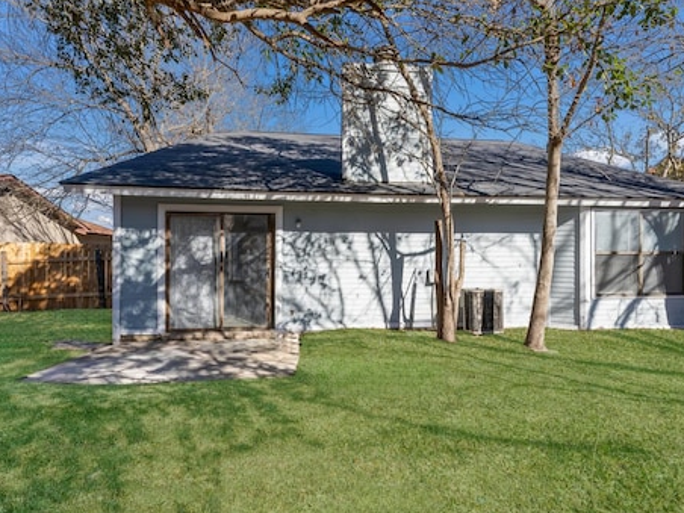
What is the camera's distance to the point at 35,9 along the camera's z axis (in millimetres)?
5556

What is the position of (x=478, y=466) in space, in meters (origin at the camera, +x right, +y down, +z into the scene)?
(0.90, 1.38, 2.91)

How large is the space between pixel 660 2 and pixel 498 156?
6.99 m

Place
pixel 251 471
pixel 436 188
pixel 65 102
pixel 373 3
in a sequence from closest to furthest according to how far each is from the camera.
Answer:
pixel 251 471 → pixel 373 3 → pixel 436 188 → pixel 65 102

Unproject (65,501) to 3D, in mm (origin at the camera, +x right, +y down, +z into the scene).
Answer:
(-1550, 1390, 2700)

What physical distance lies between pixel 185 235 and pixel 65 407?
3.91 metres

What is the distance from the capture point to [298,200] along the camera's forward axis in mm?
7664

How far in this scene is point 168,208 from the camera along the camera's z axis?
7696 millimetres

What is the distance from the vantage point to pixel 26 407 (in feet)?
14.0

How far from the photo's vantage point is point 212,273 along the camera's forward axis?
783cm

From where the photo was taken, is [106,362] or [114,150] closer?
[106,362]

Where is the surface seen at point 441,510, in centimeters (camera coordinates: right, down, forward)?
(54, 139, 243)

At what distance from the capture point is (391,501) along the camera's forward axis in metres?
2.54

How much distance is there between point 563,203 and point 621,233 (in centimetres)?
142

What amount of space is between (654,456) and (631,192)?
641 centimetres

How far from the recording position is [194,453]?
327cm

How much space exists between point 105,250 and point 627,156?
20.2m

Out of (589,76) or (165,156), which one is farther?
(165,156)

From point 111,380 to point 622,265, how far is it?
8.24 m

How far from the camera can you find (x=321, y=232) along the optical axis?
8.19 m

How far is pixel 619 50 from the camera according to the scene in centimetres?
469

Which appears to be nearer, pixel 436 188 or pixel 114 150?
pixel 436 188

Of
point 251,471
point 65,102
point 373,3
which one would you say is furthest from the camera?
point 65,102
